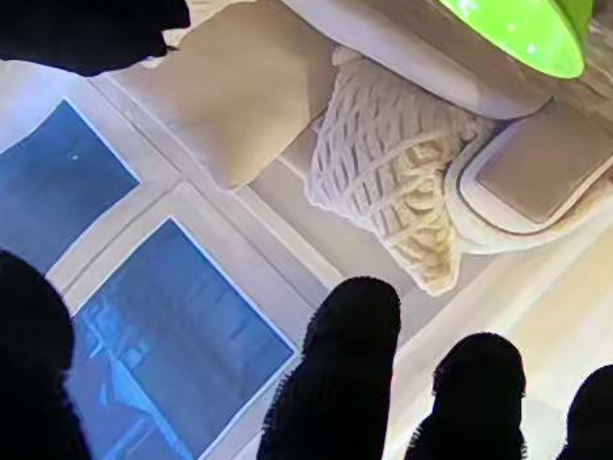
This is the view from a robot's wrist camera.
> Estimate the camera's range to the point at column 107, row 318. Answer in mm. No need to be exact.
720
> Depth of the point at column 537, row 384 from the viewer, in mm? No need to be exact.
525
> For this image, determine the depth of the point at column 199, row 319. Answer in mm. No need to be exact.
679
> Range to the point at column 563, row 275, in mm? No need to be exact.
554
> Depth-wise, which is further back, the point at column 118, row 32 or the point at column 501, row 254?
point at column 501, row 254
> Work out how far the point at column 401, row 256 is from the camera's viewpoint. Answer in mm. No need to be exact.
618
